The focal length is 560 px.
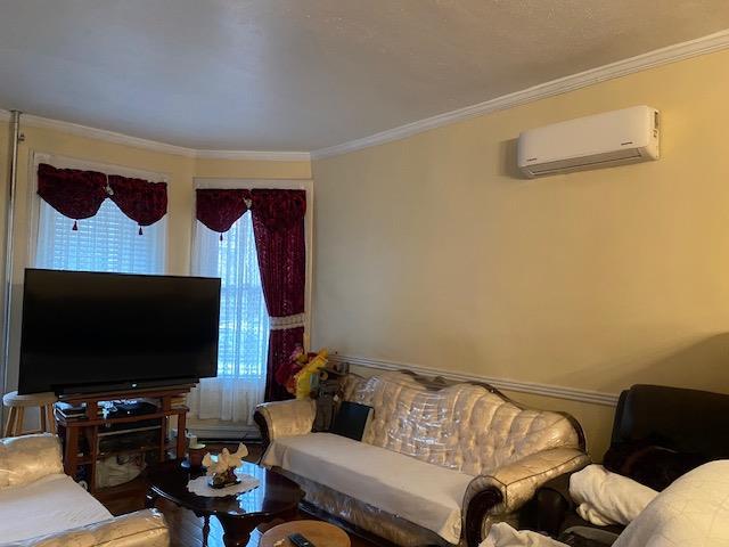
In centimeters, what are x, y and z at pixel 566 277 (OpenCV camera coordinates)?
(119, 2, 330)

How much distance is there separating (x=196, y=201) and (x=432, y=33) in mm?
3060

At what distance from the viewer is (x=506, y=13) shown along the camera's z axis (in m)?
2.54

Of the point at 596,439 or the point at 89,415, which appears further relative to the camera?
the point at 89,415

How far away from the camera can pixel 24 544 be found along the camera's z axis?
1709mm

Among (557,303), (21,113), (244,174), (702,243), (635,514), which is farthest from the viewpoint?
(244,174)

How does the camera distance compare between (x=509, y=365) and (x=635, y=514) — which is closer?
(x=635, y=514)

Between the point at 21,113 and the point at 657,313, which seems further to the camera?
the point at 21,113

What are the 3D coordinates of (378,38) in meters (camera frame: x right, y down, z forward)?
(0.07, -1.17, 2.78)

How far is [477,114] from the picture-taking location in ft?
12.5

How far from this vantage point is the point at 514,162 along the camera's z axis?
3.60 meters

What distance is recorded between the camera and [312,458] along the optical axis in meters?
3.43

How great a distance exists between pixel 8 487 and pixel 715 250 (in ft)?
12.0

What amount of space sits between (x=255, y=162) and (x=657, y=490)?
4.13 metres

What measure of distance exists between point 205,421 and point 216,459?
2.26 metres

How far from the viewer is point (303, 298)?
5.10 m

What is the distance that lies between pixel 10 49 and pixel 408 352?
3.11m

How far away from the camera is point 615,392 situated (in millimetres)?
3045

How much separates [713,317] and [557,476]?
1105mm

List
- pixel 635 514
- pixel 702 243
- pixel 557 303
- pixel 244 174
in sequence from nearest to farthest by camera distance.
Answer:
pixel 635 514 → pixel 702 243 → pixel 557 303 → pixel 244 174

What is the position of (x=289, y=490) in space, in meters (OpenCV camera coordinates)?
(-0.38, 1.10, 2.84)

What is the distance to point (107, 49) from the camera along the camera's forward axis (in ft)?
9.83

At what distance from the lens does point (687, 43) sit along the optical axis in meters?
2.81
